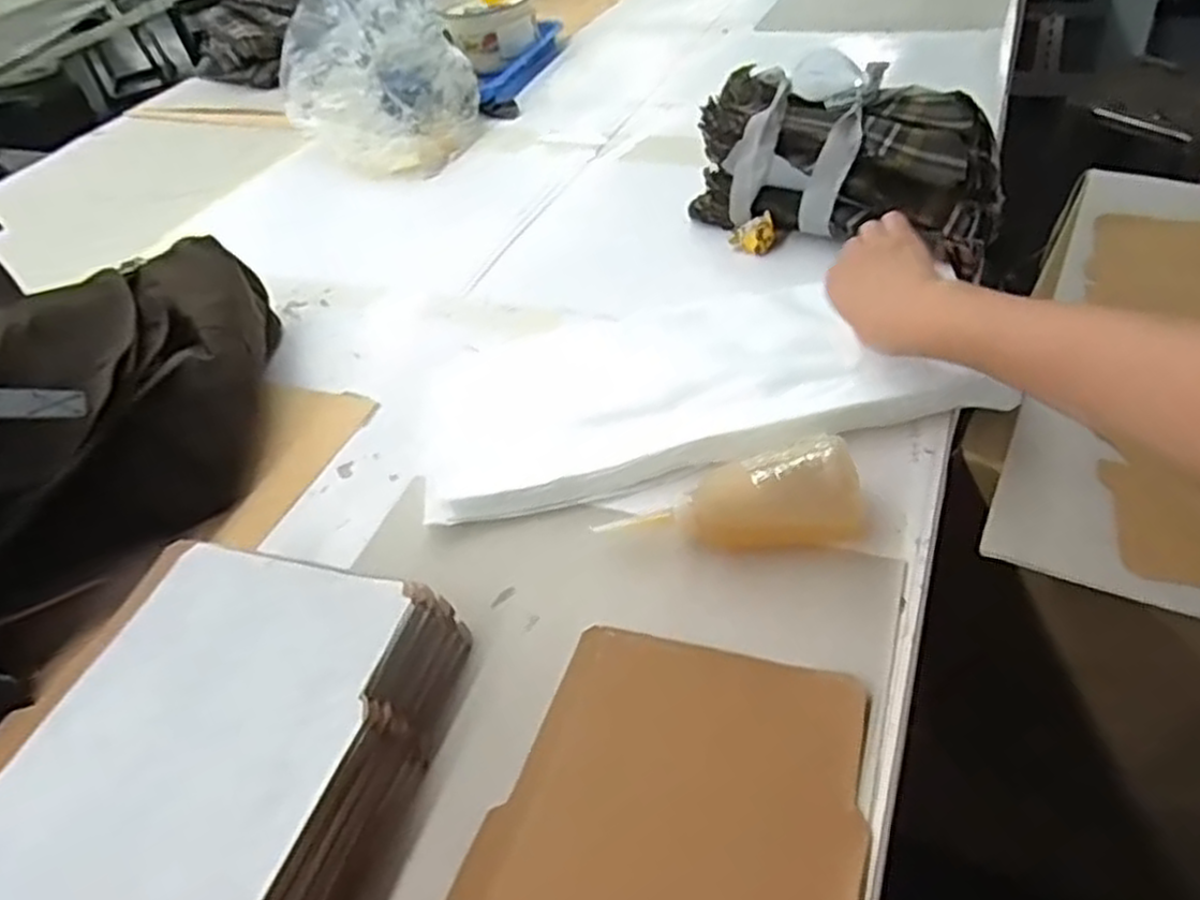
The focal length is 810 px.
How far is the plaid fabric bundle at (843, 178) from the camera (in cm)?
75.2
